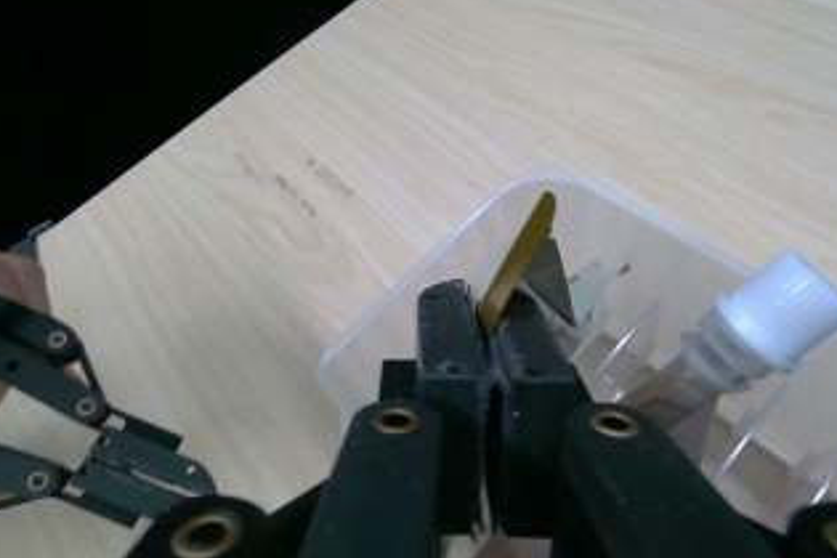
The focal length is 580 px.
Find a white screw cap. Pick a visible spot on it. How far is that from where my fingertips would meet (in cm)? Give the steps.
Where the fingertips would meet: at (459, 318), depth ≈ 11.2 cm
White screw cap: at (787, 309), depth ≈ 10.7 cm
Ahead = object depth - fingertip depth = 10.7 - 11.2 = -0.5 cm
Right of the fingertips ≈ 6.1 cm
Down from the fingertips ≈ -0.2 cm
Total distance = √(ahead² + right² + down²) = √((-0.5)² + 6.1² + (-0.2)²) = 6.1 cm
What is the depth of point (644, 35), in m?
0.378
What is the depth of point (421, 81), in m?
0.409
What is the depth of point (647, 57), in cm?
36.8
